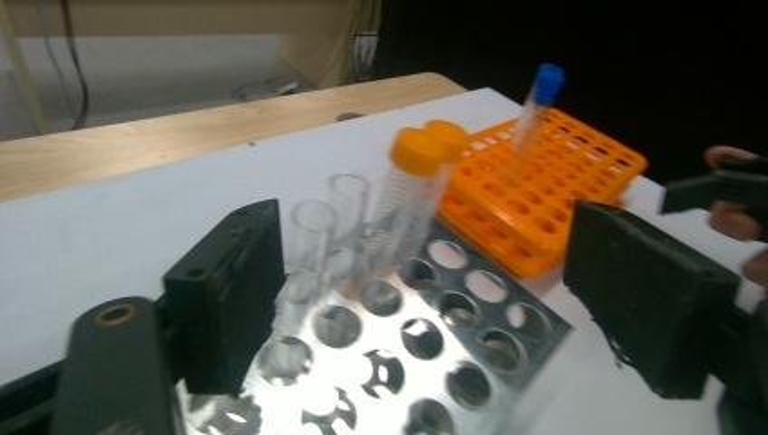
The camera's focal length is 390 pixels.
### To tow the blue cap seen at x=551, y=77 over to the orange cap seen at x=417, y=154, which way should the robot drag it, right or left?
left

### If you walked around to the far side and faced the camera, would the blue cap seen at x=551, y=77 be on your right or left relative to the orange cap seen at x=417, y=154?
left

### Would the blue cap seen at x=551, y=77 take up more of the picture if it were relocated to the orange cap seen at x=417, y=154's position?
yes

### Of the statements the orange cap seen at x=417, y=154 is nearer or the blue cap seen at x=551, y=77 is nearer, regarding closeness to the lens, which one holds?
the orange cap is nearer

